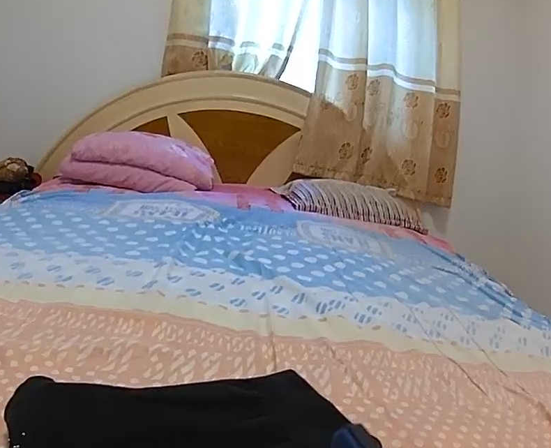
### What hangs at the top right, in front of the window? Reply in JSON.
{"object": "curtain"}

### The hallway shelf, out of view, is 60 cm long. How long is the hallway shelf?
The hallway shelf is 60 cm long.

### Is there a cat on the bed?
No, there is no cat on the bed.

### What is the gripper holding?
Nothing visible; no gripper in view.

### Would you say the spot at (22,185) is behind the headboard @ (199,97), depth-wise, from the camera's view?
nope

